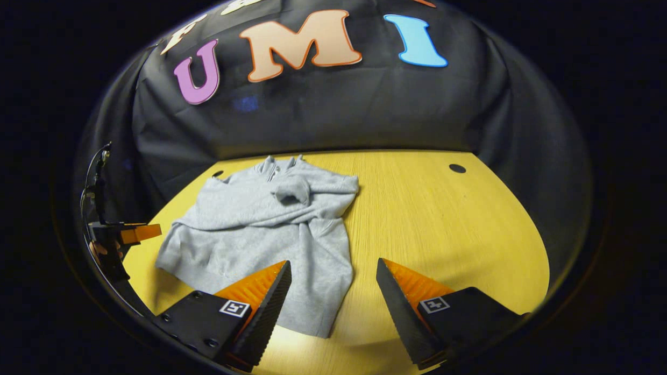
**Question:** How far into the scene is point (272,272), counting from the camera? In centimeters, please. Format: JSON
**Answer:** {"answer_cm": 11.6}

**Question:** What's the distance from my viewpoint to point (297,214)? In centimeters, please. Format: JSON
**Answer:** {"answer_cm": 30.7}

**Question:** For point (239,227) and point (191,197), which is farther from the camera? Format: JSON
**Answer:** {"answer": "point (191,197)"}

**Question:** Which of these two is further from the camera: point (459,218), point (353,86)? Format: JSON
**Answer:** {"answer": "point (353,86)"}

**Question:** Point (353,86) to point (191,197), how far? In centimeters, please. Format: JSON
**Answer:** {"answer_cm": 70.3}

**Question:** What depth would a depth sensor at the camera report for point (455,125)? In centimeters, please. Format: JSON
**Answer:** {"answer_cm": 45.0}

